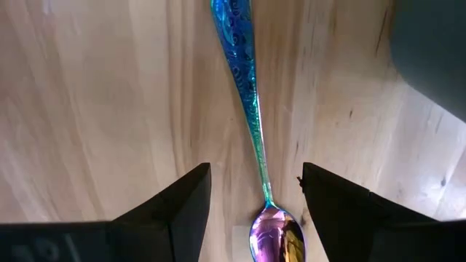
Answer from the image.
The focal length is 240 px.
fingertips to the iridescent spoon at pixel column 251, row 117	2.8 centimetres.
